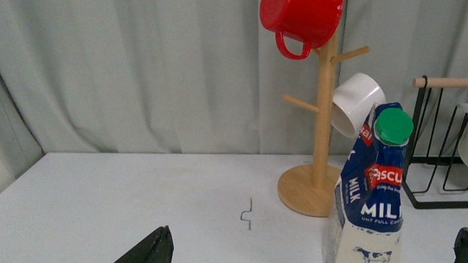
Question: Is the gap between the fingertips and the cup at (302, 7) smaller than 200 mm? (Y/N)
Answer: N

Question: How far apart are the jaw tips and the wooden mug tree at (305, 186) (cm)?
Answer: 42.8 cm

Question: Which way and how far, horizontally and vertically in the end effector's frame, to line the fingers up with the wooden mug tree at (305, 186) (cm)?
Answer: right by 3.8 cm; down by 23.3 cm

